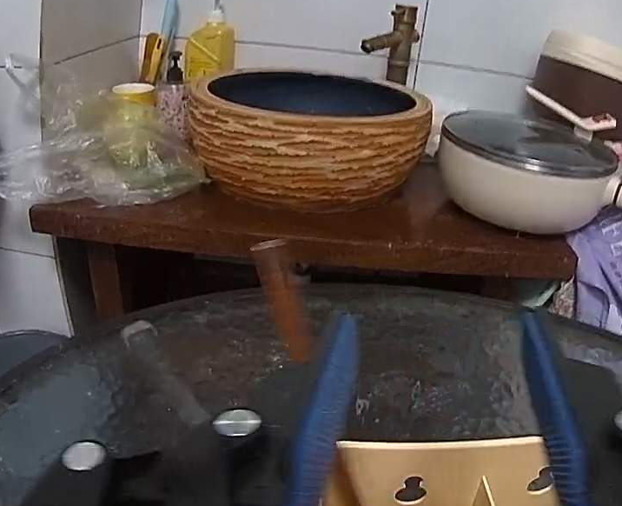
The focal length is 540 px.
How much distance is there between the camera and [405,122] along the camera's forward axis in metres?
0.702

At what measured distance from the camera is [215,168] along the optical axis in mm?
752

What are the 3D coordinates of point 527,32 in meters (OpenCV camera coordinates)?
(0.440, -0.459, 0.974)

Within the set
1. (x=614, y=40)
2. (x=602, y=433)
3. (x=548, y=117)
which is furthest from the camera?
(x=614, y=40)

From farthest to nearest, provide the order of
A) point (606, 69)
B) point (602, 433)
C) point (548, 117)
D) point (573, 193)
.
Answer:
point (548, 117) → point (606, 69) → point (573, 193) → point (602, 433)

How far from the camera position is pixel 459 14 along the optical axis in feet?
3.180

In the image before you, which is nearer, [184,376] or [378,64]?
[184,376]

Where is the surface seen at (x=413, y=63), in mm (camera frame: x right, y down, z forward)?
(202, -386, 1022)

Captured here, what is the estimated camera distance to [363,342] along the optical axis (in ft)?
1.678

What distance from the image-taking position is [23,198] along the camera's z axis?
0.700 m

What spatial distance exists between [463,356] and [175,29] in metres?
0.867

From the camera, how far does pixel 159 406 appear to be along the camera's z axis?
16.41 inches

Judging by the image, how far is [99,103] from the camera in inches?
29.52

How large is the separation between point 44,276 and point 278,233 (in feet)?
1.449

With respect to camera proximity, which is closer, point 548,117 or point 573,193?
point 573,193

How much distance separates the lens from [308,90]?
94.8 centimetres

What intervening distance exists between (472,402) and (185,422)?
9.50 inches

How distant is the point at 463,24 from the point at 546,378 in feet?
3.425

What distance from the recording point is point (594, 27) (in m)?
0.953

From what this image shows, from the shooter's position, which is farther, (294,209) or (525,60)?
(525,60)

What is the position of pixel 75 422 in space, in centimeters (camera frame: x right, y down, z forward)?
(-19.5, 13.7, 38.6)

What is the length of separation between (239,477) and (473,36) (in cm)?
108.1

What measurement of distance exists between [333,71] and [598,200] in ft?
1.956
